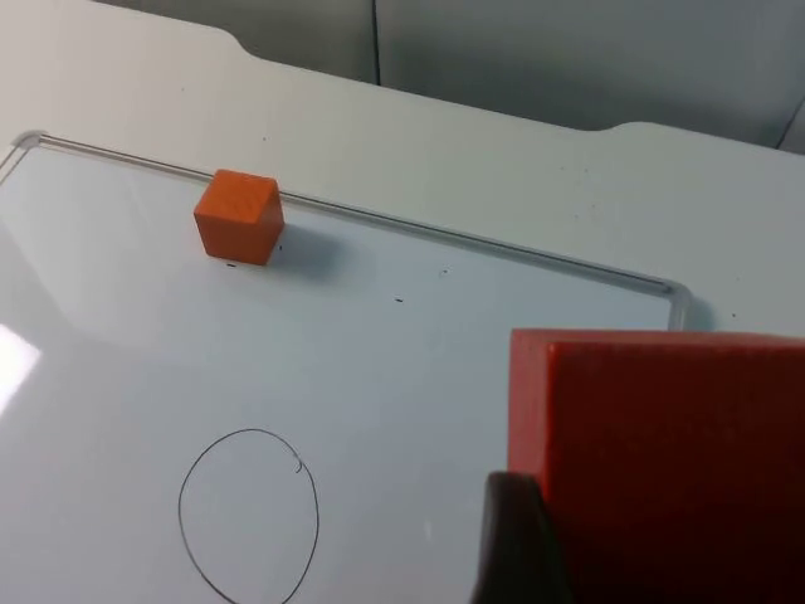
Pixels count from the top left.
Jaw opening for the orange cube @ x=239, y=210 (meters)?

0.074m

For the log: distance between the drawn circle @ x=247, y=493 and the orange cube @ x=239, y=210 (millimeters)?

210mm

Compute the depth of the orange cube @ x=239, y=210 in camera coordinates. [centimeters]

57.7cm

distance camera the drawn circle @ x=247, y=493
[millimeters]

508mm

